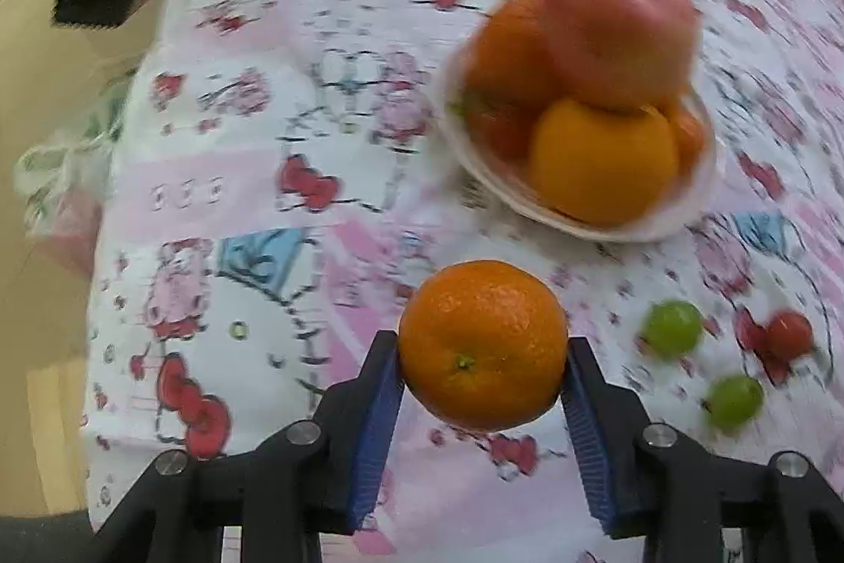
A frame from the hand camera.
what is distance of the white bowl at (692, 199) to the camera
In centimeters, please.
About 26.7 cm.

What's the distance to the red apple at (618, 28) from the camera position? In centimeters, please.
Somewhere near 17.2 cm.

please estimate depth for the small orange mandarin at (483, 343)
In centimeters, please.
The depth is 10.1 cm.

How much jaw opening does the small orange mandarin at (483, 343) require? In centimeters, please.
That'd be about 4.1 cm.

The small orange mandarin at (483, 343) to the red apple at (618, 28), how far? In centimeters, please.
~14.3 cm

